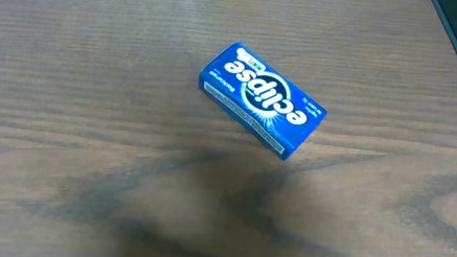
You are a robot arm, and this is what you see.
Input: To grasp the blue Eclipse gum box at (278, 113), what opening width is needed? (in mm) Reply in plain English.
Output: Measured across, the blue Eclipse gum box at (278, 113) comes to 39 millimeters.
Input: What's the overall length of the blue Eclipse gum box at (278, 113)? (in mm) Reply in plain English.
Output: Based on the photo, the length of the blue Eclipse gum box at (278, 113) is estimated at 77 millimeters.
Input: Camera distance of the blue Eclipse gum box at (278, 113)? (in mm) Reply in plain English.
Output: The range from the camera to the blue Eclipse gum box at (278, 113) is 206 millimeters.
